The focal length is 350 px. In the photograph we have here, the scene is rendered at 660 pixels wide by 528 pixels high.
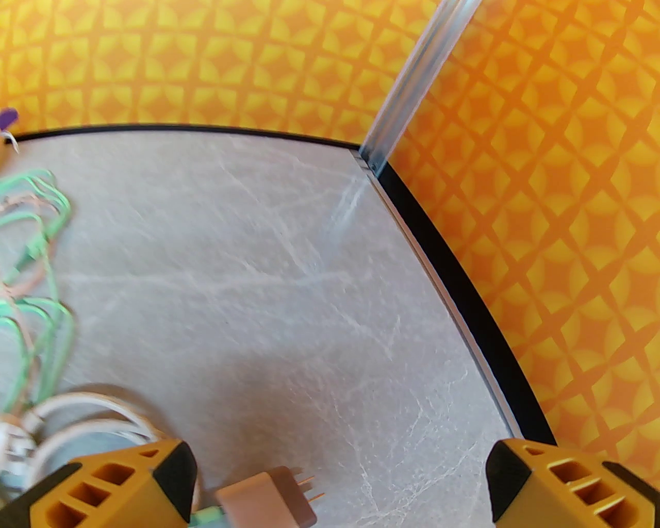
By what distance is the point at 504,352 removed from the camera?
363mm

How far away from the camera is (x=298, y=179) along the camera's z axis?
1.327 feet

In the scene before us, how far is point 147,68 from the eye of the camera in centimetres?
32.2

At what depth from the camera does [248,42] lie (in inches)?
13.78

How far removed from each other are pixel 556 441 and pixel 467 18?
1.862 ft

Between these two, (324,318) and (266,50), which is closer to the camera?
(324,318)

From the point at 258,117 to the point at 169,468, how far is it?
0.474 meters

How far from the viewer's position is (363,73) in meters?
0.439

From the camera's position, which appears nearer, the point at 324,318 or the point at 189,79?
the point at 324,318

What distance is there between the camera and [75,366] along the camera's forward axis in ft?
0.578

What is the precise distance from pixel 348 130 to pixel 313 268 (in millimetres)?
310

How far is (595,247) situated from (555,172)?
9.3cm

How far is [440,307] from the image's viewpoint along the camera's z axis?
34.9 cm

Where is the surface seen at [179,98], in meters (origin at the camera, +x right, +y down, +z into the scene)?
(-0.202, -0.245, 0.378)

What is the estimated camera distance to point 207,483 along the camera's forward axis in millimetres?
169

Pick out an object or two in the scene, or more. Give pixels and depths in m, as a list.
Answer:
- brown plug [265,497]: 0.154 m

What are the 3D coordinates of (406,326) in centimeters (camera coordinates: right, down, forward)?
(6.9, 4.1, 31.4)

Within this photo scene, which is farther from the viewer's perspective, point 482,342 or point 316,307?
point 482,342
